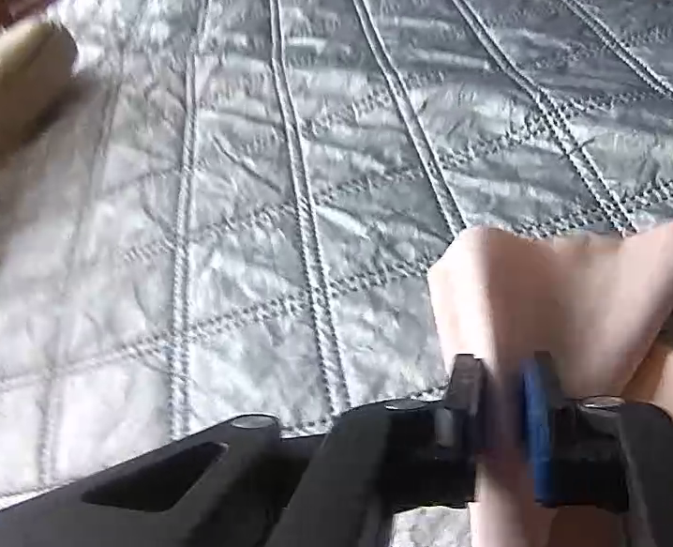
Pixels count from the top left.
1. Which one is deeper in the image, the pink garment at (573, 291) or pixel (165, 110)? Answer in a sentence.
From the camera's viewpoint, the farther of pixel (165, 110) and the pink garment at (573, 291) is pixel (165, 110).
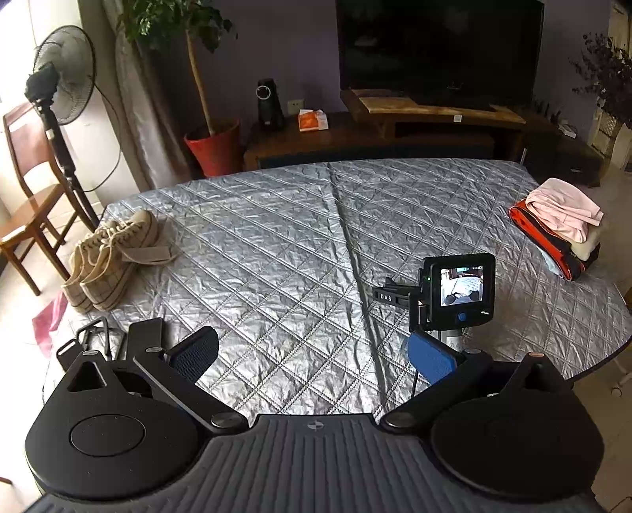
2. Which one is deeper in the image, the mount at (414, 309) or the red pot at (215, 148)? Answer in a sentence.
From the camera's viewpoint, the farther of the red pot at (215, 148) and the mount at (414, 309) is the red pot.
